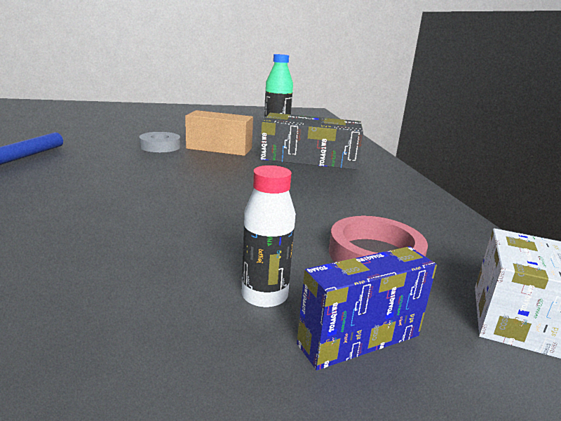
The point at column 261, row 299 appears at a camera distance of 36.4 cm.
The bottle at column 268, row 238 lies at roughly 33.9 cm from the camera.
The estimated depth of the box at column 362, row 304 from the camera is 29.6 cm.
